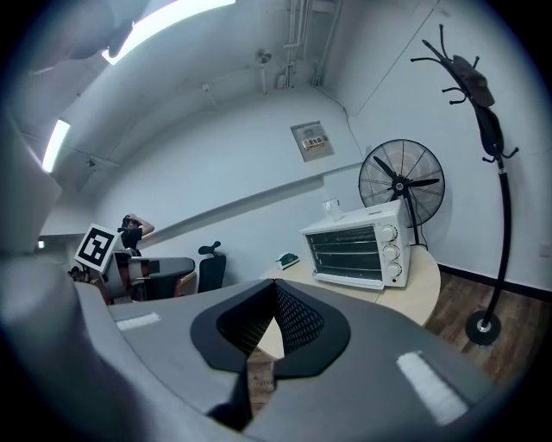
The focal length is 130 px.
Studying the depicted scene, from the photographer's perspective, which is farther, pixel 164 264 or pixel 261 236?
pixel 261 236

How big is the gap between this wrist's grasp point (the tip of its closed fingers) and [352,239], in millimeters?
444

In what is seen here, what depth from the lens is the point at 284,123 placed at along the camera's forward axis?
153.3 centimetres

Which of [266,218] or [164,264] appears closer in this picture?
[164,264]

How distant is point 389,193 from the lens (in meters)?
0.947

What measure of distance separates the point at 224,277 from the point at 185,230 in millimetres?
860

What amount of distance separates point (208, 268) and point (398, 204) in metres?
1.753

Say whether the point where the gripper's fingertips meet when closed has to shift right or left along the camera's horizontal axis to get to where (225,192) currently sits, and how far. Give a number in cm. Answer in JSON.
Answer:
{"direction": "left", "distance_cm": 61.9}

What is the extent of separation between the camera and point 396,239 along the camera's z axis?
298 millimetres

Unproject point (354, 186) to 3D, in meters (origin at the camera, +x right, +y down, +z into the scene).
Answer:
(1.010, -0.397, 1.561)

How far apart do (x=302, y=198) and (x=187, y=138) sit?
186.1 centimetres

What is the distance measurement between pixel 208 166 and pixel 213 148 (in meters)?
0.248

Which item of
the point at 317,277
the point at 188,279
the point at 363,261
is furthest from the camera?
the point at 188,279

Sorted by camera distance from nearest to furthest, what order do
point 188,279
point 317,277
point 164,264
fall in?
1. point 164,264
2. point 317,277
3. point 188,279

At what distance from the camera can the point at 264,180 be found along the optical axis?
4.953ft

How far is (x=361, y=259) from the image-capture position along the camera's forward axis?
1.469 feet

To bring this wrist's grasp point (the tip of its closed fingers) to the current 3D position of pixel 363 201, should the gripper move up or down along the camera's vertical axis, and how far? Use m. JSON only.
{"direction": "up", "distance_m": 0.204}

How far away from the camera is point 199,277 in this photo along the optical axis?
140.1cm

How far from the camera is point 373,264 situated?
0.414 m

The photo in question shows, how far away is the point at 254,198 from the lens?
64.45 inches

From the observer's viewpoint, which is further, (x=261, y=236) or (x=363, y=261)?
(x=261, y=236)

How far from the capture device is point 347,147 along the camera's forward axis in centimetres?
152.3

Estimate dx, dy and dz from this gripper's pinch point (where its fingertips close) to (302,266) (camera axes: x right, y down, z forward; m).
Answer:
(0.174, 0.278, 0.732)

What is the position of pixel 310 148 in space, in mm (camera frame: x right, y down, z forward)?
(430, -874, 1543)

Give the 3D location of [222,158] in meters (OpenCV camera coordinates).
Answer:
(-0.702, -0.743, 1.508)

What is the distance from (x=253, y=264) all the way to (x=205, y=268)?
23.42 inches

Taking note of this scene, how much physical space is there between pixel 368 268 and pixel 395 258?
16.3 centimetres
